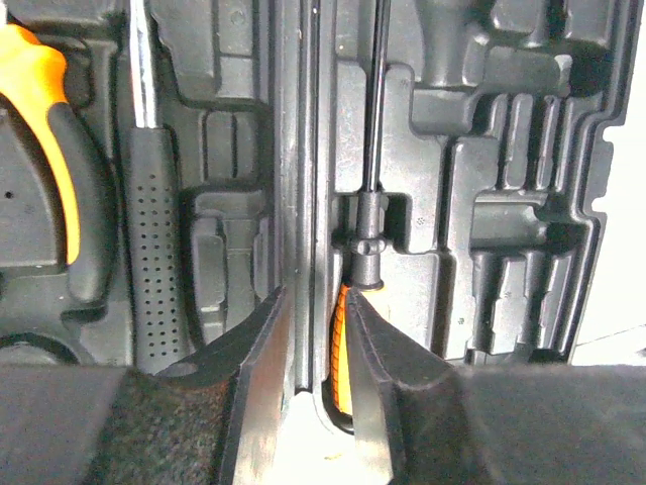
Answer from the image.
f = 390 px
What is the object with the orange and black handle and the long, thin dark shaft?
It looks like a screwdriver.

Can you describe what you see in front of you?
I see an open black molded tool case with many slots, a lot of them empty. On the left are a curved orange and black handle and a tool with a metal shaft and a dotted black grip, and to the right of the hinge is a tool with an orange and black handle and a long, thin shaft. My dark gripper fingers reach in from the bottom of the view.

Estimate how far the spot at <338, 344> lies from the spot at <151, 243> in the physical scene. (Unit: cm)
Roughly 8.9 centimeters.

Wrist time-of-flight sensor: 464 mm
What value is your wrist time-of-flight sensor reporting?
464 mm

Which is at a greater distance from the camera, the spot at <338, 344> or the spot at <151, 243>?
The spot at <338, 344>.

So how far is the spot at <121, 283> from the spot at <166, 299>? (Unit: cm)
Roughly 1.8 centimeters.

